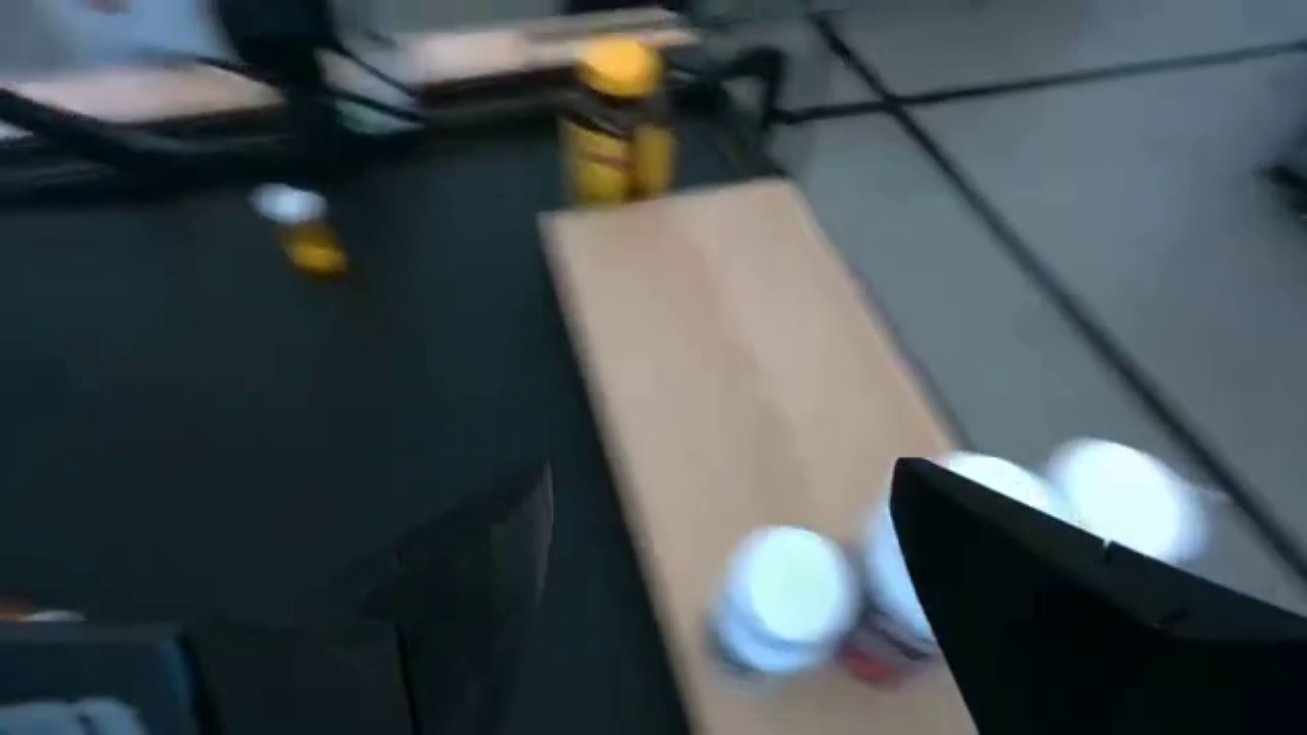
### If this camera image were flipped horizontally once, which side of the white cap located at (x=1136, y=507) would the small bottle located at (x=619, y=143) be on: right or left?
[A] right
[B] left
[A]

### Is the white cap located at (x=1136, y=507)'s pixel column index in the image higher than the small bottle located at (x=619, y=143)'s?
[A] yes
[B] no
[A]

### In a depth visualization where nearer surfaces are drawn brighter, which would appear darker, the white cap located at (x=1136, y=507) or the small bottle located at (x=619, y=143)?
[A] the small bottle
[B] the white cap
[A]

